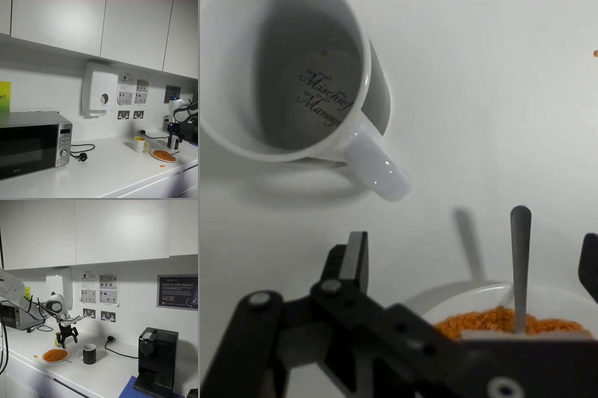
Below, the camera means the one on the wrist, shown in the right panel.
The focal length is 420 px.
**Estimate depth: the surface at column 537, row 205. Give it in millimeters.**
274

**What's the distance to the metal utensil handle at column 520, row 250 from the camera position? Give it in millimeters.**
270

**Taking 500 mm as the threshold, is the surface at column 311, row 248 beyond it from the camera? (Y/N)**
N

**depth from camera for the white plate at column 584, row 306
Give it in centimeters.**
27.2

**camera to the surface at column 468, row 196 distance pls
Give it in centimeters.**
27.8

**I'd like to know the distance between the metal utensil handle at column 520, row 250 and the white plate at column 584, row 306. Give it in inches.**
2.3

